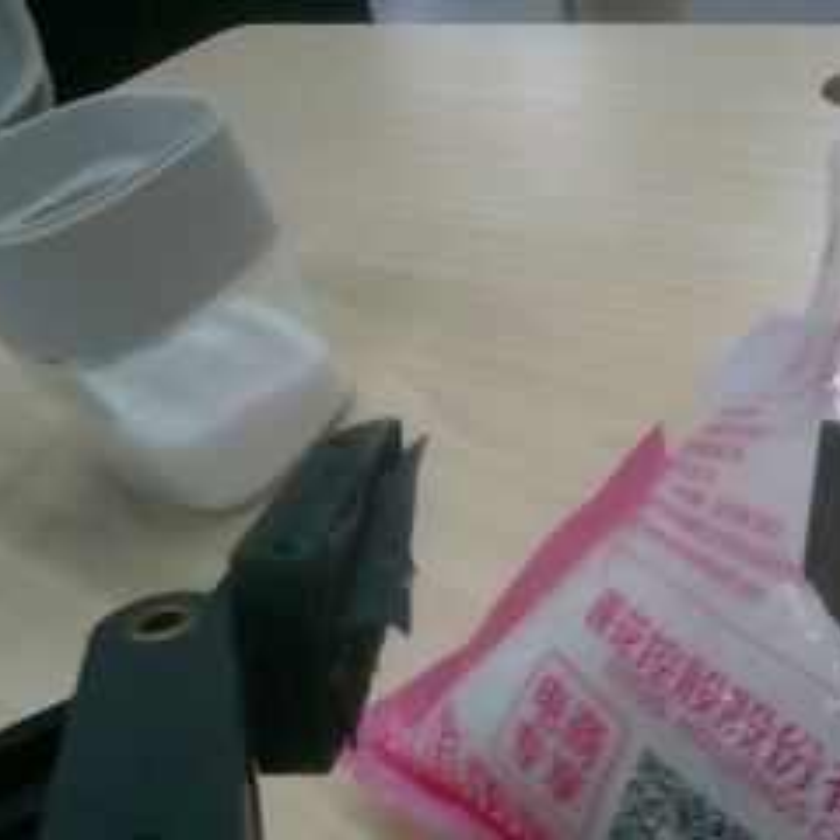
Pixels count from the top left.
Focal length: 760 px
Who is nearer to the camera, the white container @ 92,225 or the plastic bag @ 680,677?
That's the plastic bag.
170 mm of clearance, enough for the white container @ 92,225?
Yes.
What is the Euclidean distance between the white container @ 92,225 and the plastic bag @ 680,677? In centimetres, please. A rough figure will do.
Just about 16 cm.
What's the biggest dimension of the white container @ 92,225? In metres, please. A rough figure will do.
Around 0.12 m long.
